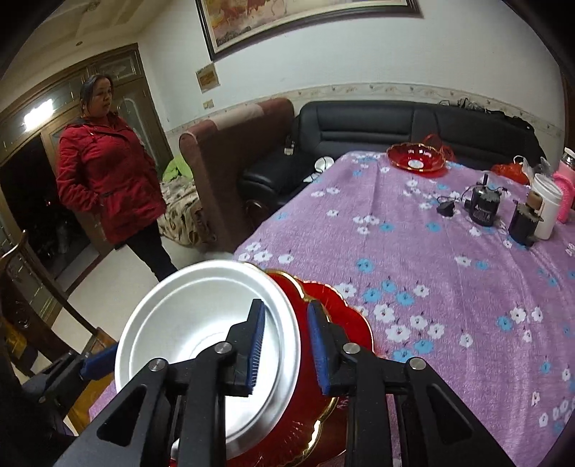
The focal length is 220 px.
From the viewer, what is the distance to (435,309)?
20.2 cm

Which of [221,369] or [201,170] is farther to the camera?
[201,170]

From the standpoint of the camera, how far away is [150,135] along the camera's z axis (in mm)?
2363

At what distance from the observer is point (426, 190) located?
0.382 metres

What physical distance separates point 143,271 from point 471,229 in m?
2.174

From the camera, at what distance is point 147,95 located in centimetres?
207.4

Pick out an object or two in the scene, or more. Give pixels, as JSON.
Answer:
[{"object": "white cup", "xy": [546, 205]}, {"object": "red jacket", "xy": [104, 172]}]

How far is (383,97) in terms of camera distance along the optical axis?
3.864 ft

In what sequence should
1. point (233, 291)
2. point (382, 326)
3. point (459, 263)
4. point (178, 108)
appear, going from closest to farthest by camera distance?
1. point (233, 291)
2. point (382, 326)
3. point (459, 263)
4. point (178, 108)

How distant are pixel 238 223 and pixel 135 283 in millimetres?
1122

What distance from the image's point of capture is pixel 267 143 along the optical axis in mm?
1412

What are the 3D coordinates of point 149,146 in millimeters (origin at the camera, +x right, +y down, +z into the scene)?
(-1856, -1403, 2402)

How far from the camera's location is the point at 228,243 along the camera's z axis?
1498 millimetres

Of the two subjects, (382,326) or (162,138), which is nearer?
(382,326)

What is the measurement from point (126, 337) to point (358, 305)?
0.231m

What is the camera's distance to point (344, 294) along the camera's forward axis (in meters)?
0.252

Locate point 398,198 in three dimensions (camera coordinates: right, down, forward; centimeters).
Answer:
(22.3, -9.6, 38.2)
